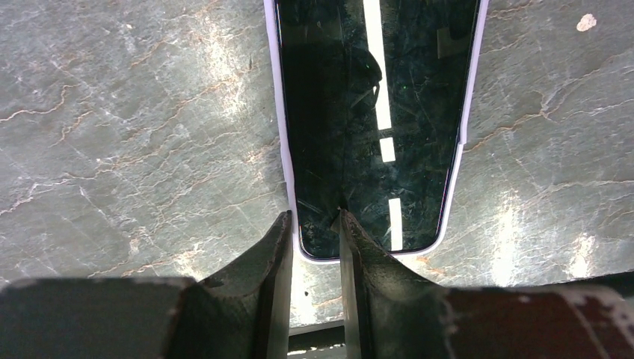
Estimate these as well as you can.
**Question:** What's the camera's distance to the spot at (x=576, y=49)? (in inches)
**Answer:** 5

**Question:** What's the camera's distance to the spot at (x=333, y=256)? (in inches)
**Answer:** 6

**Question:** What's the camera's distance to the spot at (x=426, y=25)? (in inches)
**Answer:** 4

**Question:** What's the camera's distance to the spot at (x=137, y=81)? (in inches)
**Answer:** 5

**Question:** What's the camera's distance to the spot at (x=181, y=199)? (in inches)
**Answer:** 6

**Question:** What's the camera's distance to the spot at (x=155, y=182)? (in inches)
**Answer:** 6

